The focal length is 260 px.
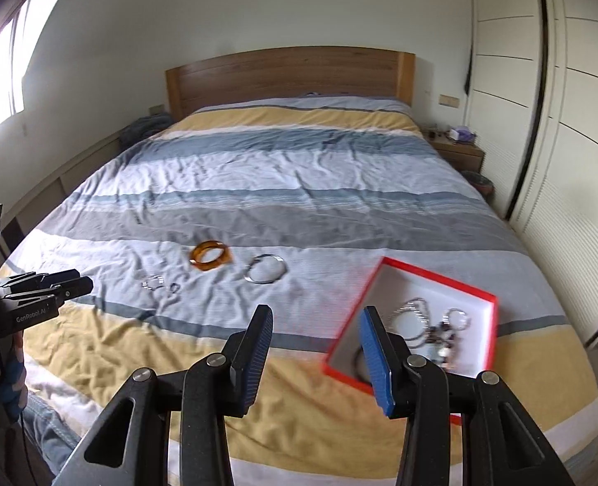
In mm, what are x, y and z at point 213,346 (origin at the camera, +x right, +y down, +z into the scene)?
(-125, 148, 331)

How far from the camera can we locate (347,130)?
118.6cm

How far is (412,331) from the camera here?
1.071 ft

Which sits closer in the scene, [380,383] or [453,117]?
[380,383]

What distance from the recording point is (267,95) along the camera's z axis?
5.262 feet

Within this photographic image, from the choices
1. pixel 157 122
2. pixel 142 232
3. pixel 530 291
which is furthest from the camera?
pixel 157 122

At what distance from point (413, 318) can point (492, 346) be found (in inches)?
5.21

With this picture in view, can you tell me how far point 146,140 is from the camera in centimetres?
129.7

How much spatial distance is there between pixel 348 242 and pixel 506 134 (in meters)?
1.453

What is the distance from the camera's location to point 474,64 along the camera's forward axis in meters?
1.212

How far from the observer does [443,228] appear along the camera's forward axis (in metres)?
0.514

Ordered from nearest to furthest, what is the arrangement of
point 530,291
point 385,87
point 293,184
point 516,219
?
1. point 530,291
2. point 293,184
3. point 516,219
4. point 385,87

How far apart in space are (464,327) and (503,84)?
165.1cm

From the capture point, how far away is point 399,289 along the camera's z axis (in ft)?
1.260

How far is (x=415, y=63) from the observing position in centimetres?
136.8

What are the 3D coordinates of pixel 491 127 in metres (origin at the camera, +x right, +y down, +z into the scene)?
(1.271, -0.790, 1.216)

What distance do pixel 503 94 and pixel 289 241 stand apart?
64.83 inches

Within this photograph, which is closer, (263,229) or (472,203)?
(263,229)

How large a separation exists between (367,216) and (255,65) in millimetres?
1588

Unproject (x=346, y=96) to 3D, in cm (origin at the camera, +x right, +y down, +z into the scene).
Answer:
(29.7, -96.7, 145.4)

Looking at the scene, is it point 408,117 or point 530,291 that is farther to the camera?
point 408,117

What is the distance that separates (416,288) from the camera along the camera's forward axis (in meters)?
0.382

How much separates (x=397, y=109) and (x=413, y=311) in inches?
54.32
